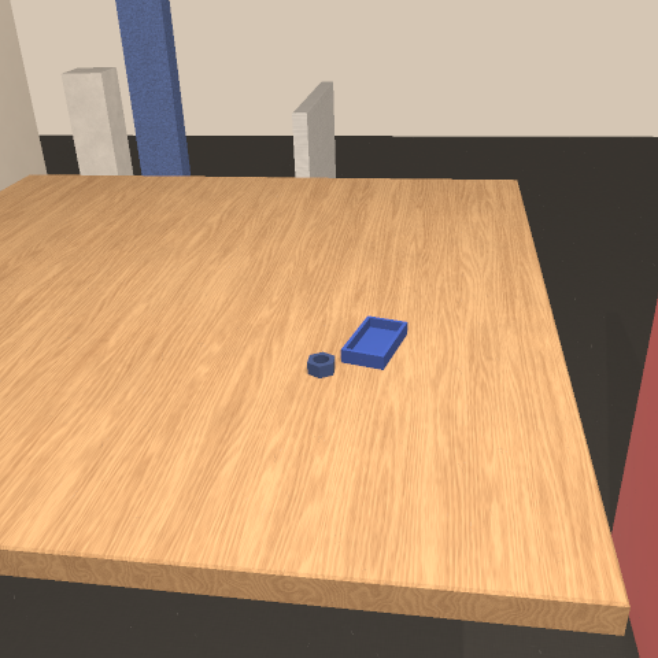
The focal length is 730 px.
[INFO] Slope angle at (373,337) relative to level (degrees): 1°
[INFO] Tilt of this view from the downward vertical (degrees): 62°
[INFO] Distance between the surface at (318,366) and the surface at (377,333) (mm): 103 mm
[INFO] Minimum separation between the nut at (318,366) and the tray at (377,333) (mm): 12 mm
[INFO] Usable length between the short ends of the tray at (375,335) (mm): 71 mm
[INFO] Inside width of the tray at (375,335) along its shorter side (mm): 37 mm
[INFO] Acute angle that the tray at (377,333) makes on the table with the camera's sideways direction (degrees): 67°
